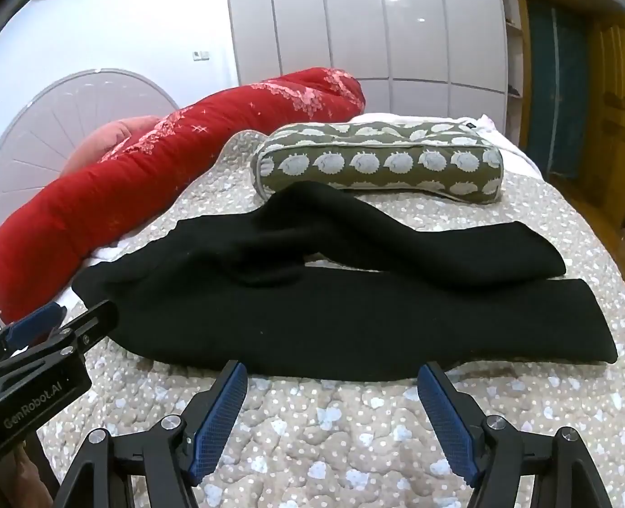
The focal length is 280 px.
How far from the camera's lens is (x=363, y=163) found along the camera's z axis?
38.9 centimetres

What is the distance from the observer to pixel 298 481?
0.128 m

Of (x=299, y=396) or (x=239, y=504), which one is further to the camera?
(x=299, y=396)

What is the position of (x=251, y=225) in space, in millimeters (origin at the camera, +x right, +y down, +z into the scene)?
(-84, -40, 380)

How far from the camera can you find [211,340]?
0.713 feet

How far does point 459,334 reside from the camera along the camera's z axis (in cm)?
18.8

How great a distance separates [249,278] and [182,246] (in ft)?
0.466

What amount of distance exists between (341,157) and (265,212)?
0.141 meters

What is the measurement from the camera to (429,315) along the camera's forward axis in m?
0.214

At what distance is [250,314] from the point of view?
0.240 m

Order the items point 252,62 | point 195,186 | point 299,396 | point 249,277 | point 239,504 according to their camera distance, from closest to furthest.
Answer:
point 239,504
point 299,396
point 249,277
point 195,186
point 252,62

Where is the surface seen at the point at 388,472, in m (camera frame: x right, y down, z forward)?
(0.045, 0.129, 0.125)

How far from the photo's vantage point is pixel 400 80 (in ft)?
5.507

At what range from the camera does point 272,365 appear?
7.79 inches

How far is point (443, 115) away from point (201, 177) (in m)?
1.839

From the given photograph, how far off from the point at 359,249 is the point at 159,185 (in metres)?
0.445

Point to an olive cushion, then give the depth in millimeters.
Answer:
(379, 164), 386 millimeters

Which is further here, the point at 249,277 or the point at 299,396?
the point at 249,277

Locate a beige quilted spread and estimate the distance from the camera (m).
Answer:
(348, 447), 0.144 m
